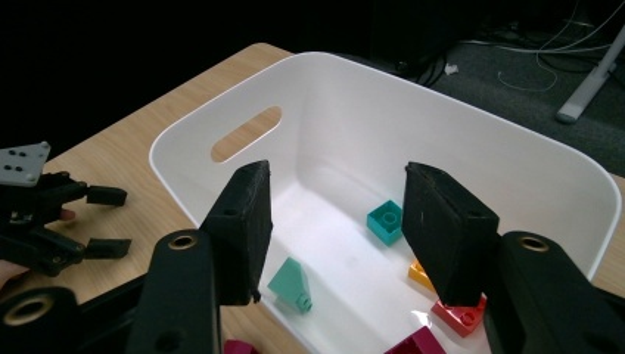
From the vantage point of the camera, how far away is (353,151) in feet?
1.127

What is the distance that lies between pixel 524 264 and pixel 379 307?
23.9 centimetres

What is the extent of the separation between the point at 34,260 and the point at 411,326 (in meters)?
0.337

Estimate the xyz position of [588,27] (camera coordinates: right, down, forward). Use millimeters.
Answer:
(1422, -768, 1635)

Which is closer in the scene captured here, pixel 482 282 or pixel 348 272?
pixel 482 282

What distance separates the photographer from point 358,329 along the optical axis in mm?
269

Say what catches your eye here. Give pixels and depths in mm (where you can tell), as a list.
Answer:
- red brick (459,313)
- orange brick (419,275)
- teal brick (383,221): 304 mm
- mint brick (291,285): 287 mm

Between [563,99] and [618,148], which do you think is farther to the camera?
[563,99]

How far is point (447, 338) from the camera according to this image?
0.840 ft

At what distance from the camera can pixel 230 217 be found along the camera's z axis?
0.072m

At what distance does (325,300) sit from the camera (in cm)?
28.8

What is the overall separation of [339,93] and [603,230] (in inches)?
8.49

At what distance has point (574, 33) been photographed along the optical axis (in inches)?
65.41

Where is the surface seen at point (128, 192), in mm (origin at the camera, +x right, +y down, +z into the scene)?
(-238, 20, 416)

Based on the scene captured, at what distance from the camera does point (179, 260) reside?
6.3cm

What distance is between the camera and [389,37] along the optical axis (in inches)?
60.80

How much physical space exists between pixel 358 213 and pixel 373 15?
130.7 cm

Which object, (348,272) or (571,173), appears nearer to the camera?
(571,173)
